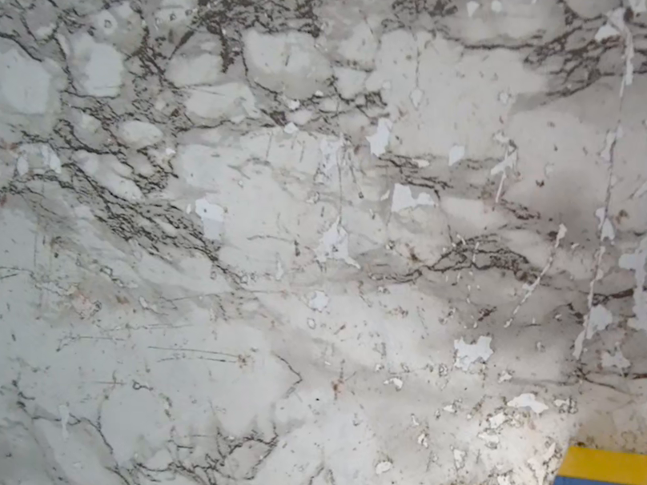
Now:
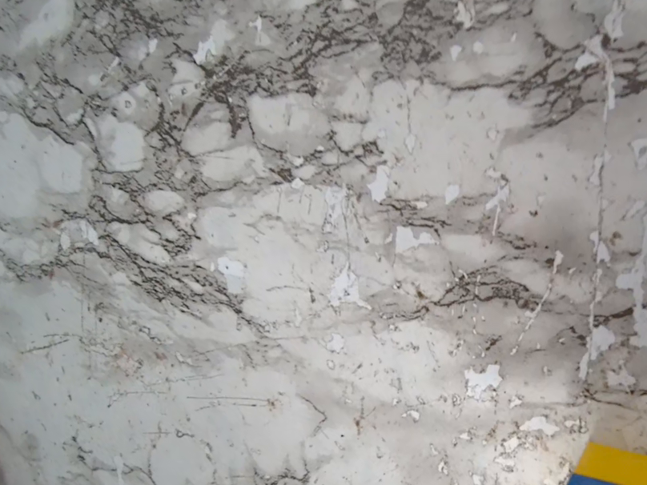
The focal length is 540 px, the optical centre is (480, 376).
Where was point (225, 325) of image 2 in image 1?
[198, 272]
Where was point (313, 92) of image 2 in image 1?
[316, 33]
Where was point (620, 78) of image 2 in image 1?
[640, 54]
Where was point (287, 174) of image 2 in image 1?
[280, 117]
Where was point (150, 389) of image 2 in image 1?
[108, 335]
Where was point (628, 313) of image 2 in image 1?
[628, 294]
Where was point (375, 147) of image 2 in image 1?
[379, 98]
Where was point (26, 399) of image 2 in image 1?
out of view
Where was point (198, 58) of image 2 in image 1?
out of view
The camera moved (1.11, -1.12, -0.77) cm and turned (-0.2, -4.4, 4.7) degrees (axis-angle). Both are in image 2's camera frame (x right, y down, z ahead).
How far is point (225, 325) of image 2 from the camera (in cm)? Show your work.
In image 1: (198, 272)
Lens distortion: small, but non-square pixels can throw off triangulation
Depth by eye: about 24.9 cm
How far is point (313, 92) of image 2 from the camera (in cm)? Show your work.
In image 1: (316, 33)
Lens distortion: small, but non-square pixels can throw off triangulation
Depth by eye: about 22.1 cm
